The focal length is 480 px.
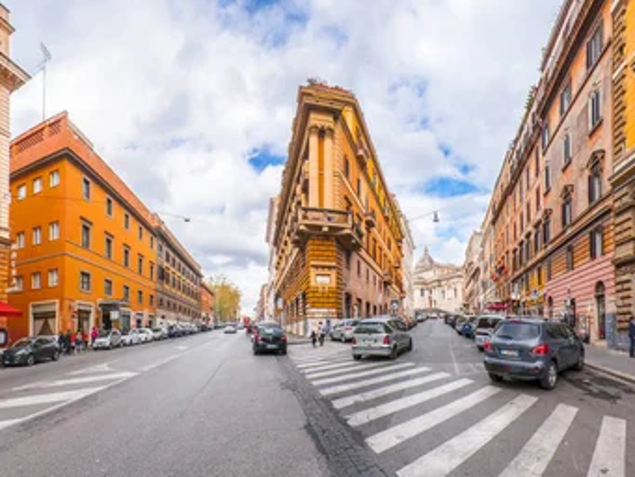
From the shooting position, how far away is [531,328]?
11891 millimetres

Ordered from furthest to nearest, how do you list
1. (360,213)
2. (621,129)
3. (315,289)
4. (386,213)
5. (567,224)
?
(386,213)
(360,213)
(315,289)
(567,224)
(621,129)

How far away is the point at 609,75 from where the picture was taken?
70.4 feet

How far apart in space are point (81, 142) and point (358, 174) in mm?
23812

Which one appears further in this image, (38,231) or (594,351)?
(38,231)

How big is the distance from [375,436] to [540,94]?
35.2 m

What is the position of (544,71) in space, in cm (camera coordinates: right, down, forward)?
(1657, -1218, 3512)

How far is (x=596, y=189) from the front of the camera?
2353 cm

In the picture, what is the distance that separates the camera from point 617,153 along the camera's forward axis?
20.5 metres

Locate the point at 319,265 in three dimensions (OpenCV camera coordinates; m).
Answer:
(0.10, 1.92, 34.15)

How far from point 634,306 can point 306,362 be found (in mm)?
12932

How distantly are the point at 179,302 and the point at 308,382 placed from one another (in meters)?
67.9

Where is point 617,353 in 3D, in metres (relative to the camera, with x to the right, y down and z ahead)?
(12.14, 4.64, 19.63)

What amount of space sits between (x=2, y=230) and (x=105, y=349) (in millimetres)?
11426

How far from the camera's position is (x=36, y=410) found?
31.1 ft

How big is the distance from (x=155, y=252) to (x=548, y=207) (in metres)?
45.7

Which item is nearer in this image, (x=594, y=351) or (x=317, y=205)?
(x=594, y=351)

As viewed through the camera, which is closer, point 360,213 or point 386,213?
point 360,213

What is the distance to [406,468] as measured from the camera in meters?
5.67

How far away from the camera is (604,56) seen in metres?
22.1

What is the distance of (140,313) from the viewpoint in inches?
2049

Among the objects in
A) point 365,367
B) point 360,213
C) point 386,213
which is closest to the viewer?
point 365,367

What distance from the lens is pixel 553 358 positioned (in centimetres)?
1179
